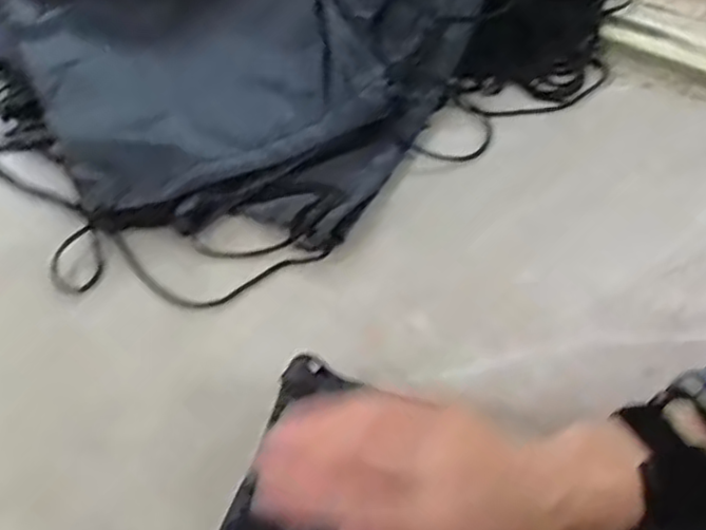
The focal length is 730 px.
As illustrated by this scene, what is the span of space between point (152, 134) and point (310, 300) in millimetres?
203

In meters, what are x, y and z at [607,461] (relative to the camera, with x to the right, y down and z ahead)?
(0.122, 0.094, 0.349)

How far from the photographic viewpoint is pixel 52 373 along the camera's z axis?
19.49 inches

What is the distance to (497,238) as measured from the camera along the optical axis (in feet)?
1.71

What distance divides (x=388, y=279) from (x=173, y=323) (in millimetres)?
152

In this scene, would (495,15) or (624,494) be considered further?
(495,15)

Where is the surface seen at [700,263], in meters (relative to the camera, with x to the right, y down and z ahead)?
(0.236, -0.001, 0.495)

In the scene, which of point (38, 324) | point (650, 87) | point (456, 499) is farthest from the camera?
point (650, 87)

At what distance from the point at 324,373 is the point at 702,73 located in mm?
391

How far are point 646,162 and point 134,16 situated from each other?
0.50m

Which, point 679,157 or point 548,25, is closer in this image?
point 679,157

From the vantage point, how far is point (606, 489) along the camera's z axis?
1.123ft

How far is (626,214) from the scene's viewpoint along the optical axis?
52.7 cm

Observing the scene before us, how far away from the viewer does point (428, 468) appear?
13.34 inches

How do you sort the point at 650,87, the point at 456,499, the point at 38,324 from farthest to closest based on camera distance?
1. the point at 650,87
2. the point at 38,324
3. the point at 456,499

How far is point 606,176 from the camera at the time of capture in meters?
0.54

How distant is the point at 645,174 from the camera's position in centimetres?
54.3

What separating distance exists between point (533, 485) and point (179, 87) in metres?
0.42

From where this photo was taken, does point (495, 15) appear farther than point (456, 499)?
Yes

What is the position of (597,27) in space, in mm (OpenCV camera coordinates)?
(209, -203, 623)

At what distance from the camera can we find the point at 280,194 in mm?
558

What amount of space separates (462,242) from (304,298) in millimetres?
119

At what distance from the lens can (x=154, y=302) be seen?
51.8 centimetres
